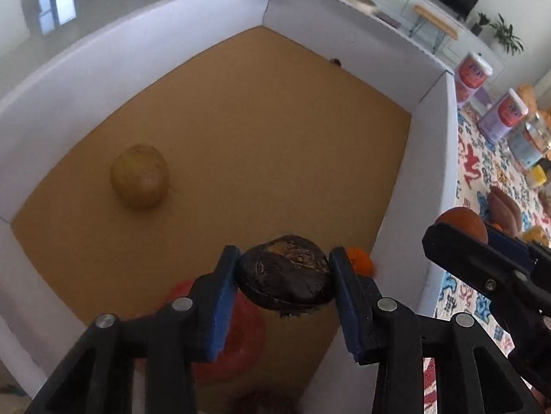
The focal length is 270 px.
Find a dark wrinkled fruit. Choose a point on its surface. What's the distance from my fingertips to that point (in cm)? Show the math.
Where the fingertips would meet: at (282, 254), depth ≈ 13.1 cm
Dark wrinkled fruit: at (285, 274), depth ≈ 9.6 cm
Forward = object depth - fingertip depth = 9.6 - 13.1 = -3.5 cm
Right of the fingertips ≈ 0.1 cm
Down from the fingertips ≈ -0.2 cm
Distance = √(forward² + right² + down²) = √((-3.5)² + 0.1² + (-0.2)²) = 3.5 cm
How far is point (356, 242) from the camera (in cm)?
23.5
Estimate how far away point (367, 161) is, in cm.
28.9
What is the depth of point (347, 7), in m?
0.302
